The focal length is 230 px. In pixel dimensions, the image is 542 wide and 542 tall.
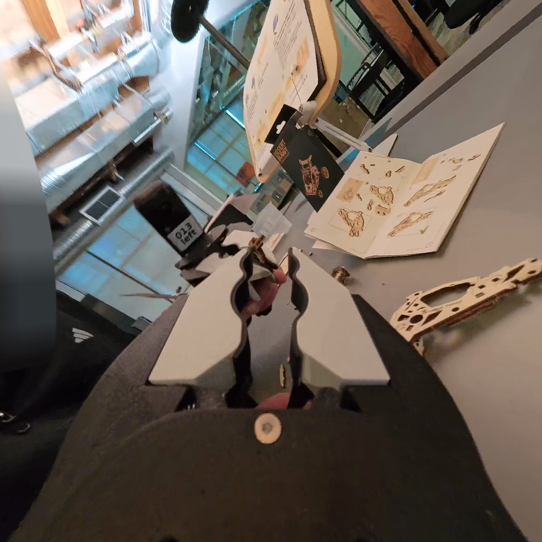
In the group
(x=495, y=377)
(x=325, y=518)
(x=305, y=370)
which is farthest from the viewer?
(x=495, y=377)

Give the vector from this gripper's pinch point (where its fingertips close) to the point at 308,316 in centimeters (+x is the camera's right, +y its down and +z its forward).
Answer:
(1.3, 3.2, -6.9)

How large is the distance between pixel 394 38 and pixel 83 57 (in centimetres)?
316.3

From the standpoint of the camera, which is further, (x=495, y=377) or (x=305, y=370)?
(x=495, y=377)

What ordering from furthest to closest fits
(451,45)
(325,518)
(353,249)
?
(451,45)
(353,249)
(325,518)

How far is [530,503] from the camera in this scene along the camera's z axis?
90 millimetres

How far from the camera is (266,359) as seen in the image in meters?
0.340

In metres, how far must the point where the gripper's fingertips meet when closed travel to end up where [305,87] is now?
0.375

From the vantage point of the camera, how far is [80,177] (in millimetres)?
3018

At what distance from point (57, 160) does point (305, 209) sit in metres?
3.610

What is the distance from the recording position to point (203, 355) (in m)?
0.069

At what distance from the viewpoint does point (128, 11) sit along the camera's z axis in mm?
2467

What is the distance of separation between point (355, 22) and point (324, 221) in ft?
18.656

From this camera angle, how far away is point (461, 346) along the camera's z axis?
0.467 ft

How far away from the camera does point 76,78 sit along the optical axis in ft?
7.489

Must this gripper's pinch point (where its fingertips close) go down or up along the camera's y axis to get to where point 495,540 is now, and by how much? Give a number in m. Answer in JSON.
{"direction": "down", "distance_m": 0.059}

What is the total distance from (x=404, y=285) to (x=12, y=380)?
14.01 inches

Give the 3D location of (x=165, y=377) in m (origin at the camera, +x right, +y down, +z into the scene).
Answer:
(-0.029, 0.030, 0.063)

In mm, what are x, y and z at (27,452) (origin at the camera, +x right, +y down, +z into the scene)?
(-175, 130, 163)

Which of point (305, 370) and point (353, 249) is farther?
point (353, 249)

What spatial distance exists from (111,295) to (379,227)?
18.086ft

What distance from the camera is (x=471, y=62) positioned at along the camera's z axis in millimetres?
379

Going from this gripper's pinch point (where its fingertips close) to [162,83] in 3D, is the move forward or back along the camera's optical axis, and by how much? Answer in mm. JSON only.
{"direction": "forward", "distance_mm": 3360}

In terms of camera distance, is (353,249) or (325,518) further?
(353,249)

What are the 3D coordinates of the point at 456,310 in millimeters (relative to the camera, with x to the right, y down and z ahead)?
(120, 25, 147)

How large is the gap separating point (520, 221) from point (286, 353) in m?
0.256

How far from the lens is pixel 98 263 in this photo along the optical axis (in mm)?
4630
